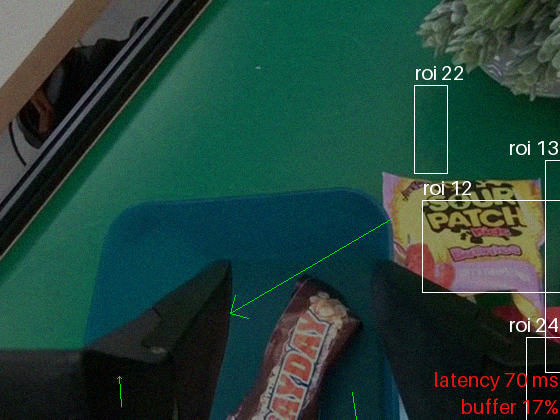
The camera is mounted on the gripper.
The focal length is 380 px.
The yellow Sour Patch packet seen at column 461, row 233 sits 16.2 cm from the camera.
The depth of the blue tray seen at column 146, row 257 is 19.4 cm.
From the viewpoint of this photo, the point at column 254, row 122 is 25.5 cm away.
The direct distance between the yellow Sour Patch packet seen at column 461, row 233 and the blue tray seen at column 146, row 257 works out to 15.0 cm.
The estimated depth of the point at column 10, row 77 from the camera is 32.4 cm.
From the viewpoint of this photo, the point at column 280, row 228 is 18.4 cm away.
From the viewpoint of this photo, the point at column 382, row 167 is 21.8 cm away.
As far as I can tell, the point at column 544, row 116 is 20.3 cm from the camera.
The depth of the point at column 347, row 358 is 18.5 cm.
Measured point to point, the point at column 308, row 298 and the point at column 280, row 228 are 3.6 cm apart.
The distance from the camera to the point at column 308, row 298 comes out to 18.0 cm.
